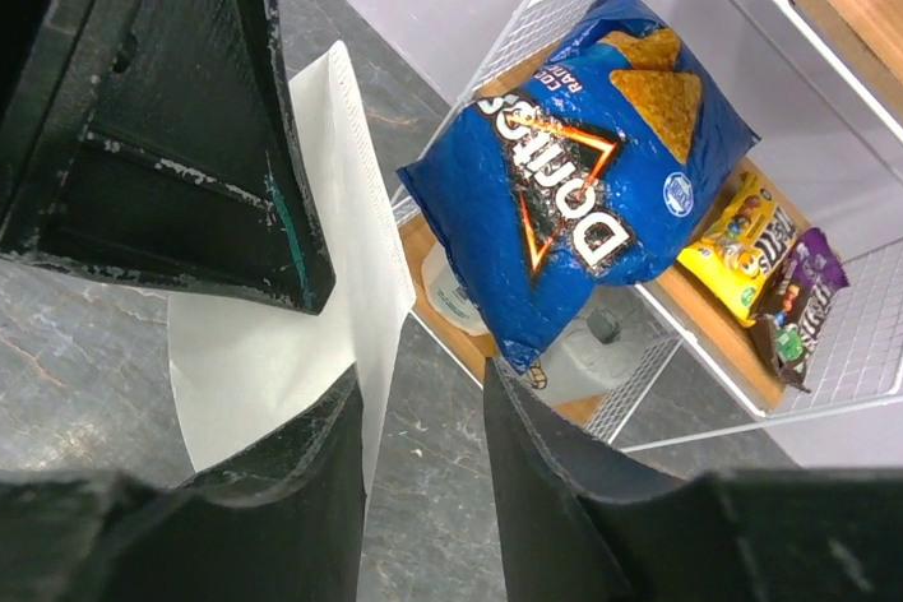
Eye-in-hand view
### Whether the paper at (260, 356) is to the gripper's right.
nope

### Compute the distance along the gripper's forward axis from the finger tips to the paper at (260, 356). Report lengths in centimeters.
I'd say 1.1 cm.

